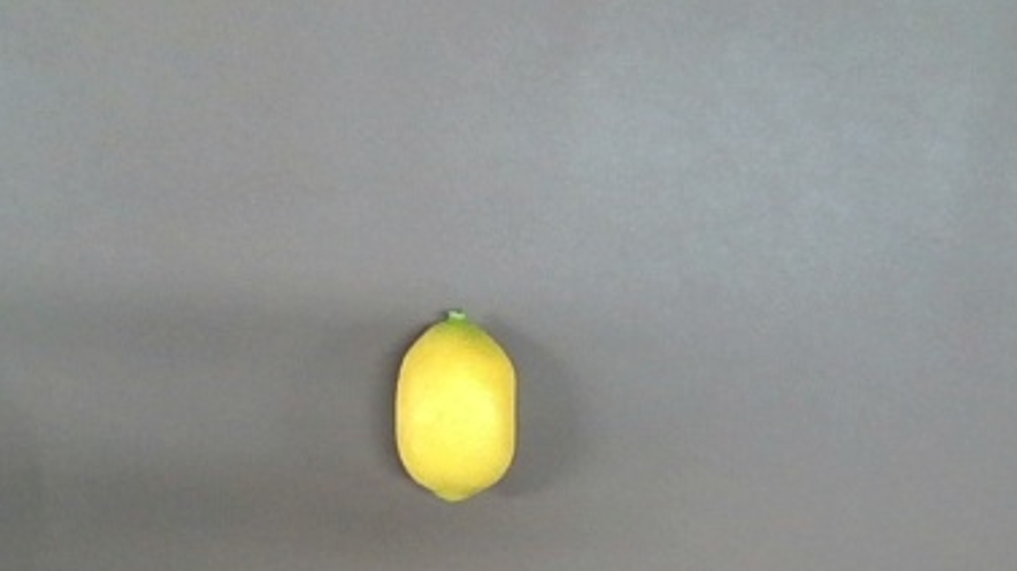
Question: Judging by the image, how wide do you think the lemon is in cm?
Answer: 5.7

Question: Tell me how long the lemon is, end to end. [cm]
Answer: 9.2

